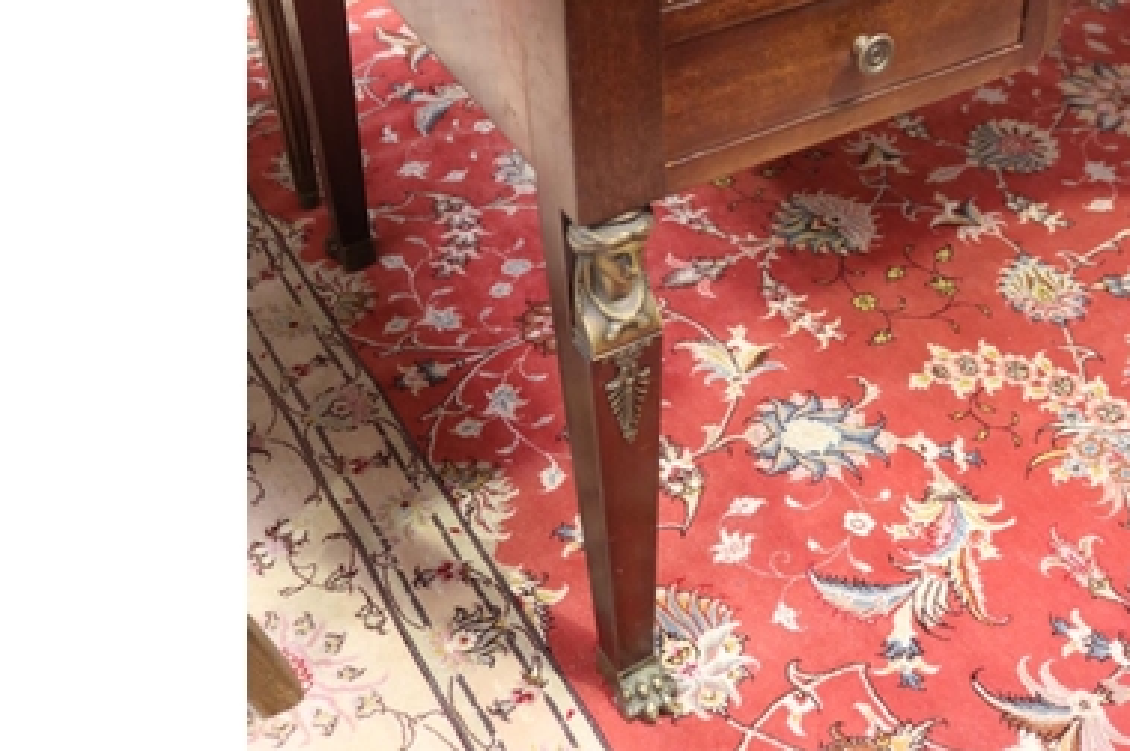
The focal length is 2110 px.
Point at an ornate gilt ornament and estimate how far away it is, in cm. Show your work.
Pixel: (618, 308)
Edges: (609, 222), (630, 439)
Size in pixels = √((630 − 609)² + (439 − 222)²) = 218 px
Real size ≈ 17.8 cm
Depth = focal length × real size ÷ size in pixels = 2110 × 17.8 ÷ 218 = 172.3 cm
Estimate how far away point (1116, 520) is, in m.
2.135
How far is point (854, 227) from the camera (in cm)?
260.6
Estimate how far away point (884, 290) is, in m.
2.474
